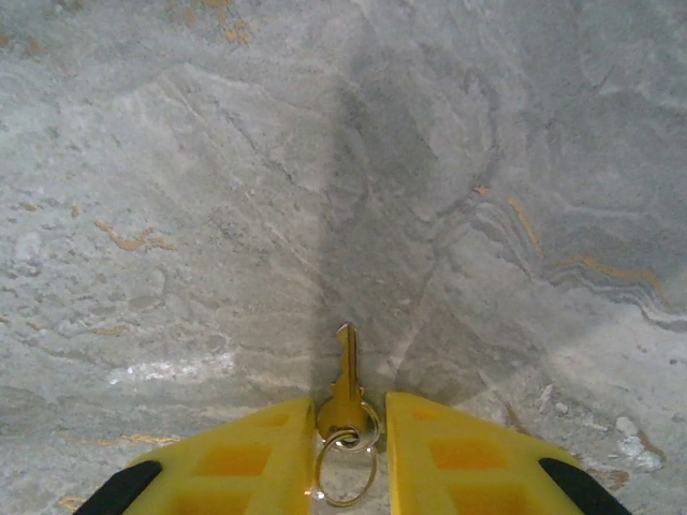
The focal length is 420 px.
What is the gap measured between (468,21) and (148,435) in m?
0.110

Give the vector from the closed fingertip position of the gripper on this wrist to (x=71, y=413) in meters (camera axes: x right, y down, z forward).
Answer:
(-0.064, 0.000, 0.002)

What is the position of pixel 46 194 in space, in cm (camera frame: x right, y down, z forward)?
(-6.0, -1.3, 8.3)

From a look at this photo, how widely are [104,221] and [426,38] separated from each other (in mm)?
72

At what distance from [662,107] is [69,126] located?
4.43 inches

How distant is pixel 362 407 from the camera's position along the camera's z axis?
9.1cm

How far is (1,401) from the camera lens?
0.095 metres

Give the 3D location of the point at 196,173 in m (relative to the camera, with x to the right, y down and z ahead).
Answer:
(-0.029, -0.017, 0.082)

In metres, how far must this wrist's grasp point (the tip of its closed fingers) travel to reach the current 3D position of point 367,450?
0.010

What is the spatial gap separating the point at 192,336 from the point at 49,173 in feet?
0.141

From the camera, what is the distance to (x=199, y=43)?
7.6 cm

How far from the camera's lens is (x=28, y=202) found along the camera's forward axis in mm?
84

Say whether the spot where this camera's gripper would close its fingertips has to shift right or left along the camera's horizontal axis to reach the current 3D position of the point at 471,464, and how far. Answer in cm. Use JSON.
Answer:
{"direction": "right", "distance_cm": 2.1}

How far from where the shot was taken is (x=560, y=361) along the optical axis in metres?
0.090

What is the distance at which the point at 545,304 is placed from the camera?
8.7cm

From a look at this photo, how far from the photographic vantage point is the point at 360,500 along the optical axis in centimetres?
9.9

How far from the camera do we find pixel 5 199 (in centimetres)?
8.4

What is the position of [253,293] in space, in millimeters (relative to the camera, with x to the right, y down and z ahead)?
(-19, 7, 88)

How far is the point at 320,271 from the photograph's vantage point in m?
0.086

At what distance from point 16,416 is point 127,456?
0.026 meters

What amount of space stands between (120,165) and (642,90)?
0.328ft
